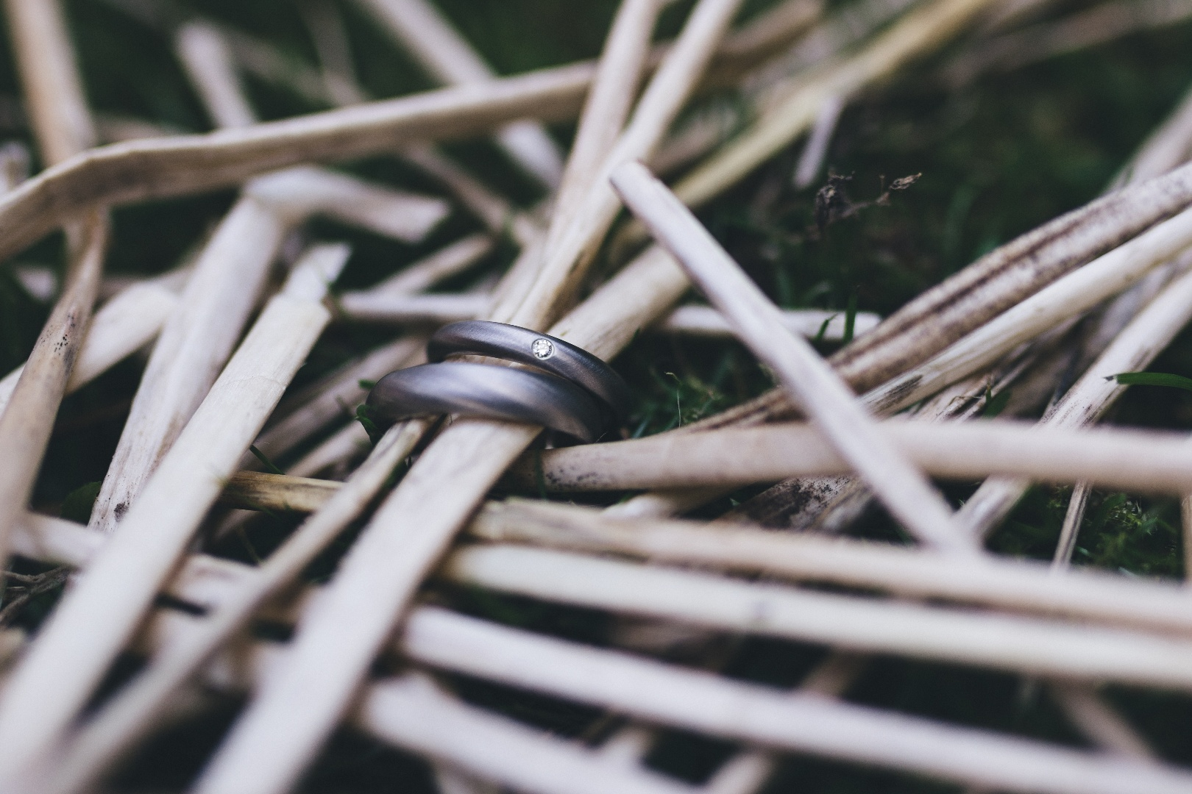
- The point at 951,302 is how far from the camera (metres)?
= 0.079
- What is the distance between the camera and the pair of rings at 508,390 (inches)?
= 2.9
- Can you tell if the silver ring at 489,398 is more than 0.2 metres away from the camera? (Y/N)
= N.
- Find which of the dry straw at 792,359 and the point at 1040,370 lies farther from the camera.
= point at 1040,370
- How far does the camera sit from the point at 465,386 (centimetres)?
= 7.4
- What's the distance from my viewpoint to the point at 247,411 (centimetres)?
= 8.0
